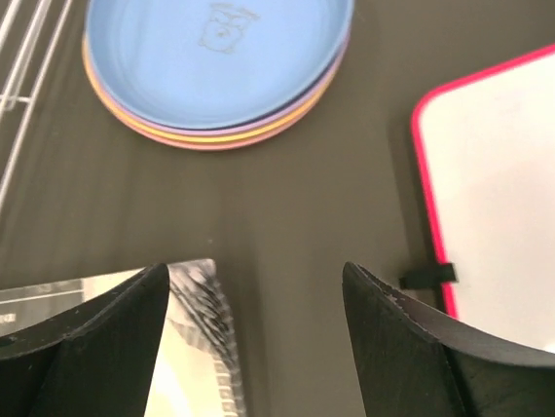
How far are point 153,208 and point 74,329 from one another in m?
0.21

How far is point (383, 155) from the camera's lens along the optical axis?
0.31m

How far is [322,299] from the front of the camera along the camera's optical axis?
0.873ft

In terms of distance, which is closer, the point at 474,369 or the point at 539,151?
the point at 474,369

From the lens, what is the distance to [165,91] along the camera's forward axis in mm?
291

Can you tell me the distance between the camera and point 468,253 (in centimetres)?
24.6

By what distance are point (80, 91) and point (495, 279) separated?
334 millimetres

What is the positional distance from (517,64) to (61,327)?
295 mm

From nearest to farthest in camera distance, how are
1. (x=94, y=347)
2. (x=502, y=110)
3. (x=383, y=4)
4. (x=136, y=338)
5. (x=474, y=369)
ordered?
(x=474, y=369) → (x=94, y=347) → (x=136, y=338) → (x=502, y=110) → (x=383, y=4)

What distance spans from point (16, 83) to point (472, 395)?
0.37 m

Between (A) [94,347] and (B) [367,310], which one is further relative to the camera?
(B) [367,310]

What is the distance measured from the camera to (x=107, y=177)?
0.28 metres

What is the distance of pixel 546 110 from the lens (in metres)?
0.24

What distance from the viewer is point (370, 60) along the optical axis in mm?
336

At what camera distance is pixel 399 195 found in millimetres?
296

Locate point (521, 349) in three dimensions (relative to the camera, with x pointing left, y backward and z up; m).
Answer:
(-0.046, -0.072, -0.026)

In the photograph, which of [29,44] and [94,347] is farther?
[29,44]

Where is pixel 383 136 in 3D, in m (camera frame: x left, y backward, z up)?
(-0.085, -0.312, 0.058)

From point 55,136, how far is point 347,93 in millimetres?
237

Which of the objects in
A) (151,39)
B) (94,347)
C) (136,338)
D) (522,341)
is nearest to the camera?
(94,347)

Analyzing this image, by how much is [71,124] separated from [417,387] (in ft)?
1.01

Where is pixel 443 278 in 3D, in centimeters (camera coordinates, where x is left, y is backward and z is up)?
(-10.7, -24.6, -4.5)

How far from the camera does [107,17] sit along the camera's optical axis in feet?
0.98
